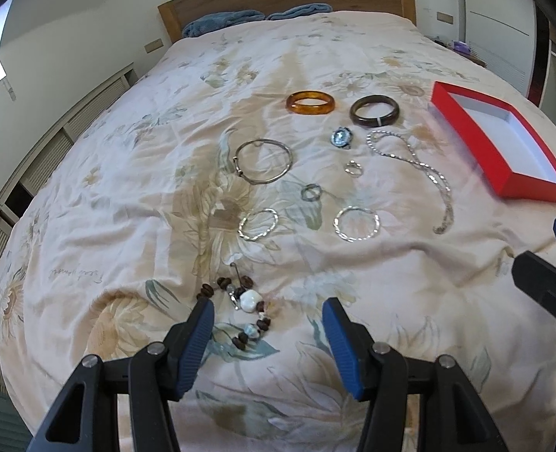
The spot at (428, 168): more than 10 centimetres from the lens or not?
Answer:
Yes.
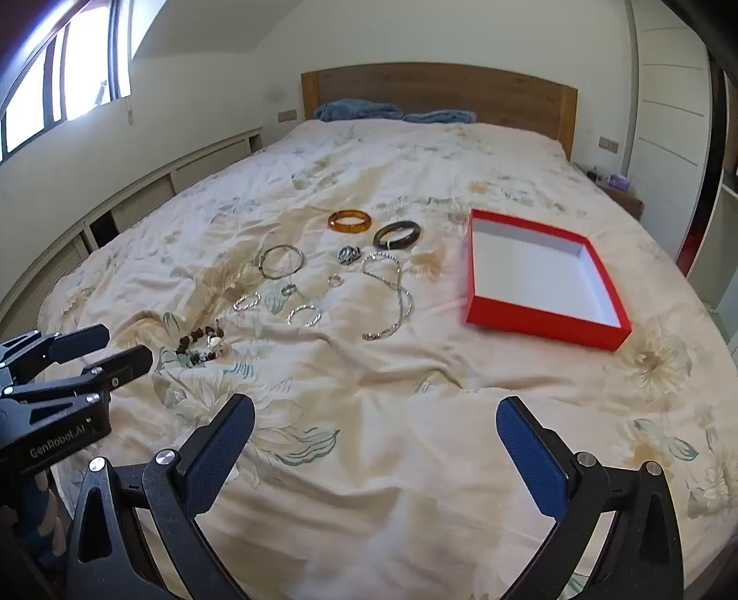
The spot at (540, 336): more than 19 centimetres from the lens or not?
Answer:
Yes.
